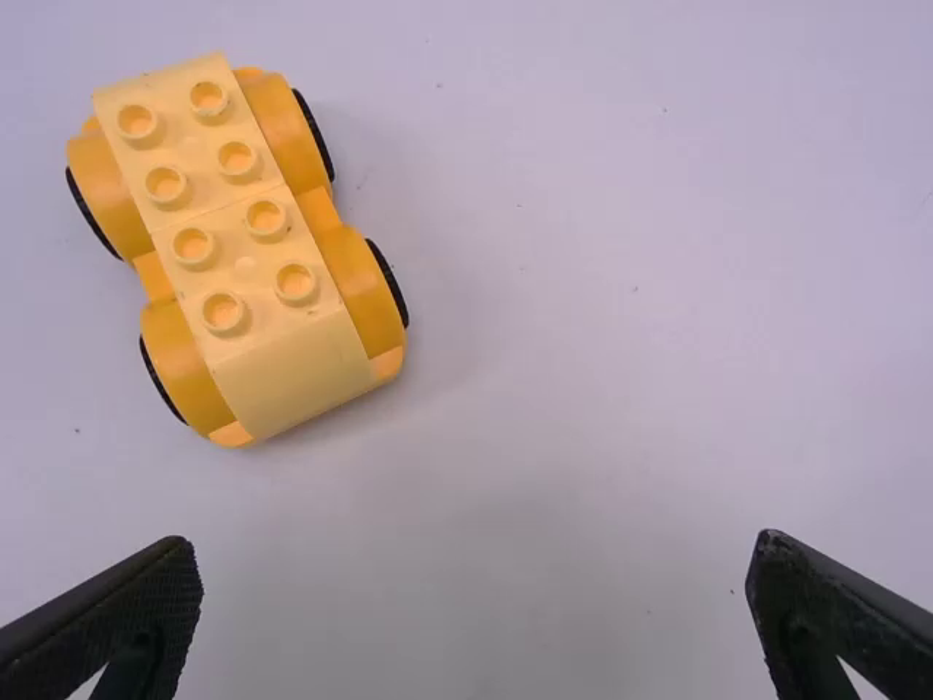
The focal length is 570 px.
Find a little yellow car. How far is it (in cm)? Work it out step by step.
Pixel: (241, 255)
Edge pixels: (157, 71), (313, 417)
Size in pixels = sqrt((313 - 157)^2 + (417 - 71)^2) = 380 px
Actual size ≈ 8.8 cm
Distance from the camera = focal length * actual size / size in pixels = 570 * 8.8 / 380 = 13.2 cm
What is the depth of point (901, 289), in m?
0.192
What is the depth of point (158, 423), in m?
0.152
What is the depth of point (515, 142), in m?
0.184
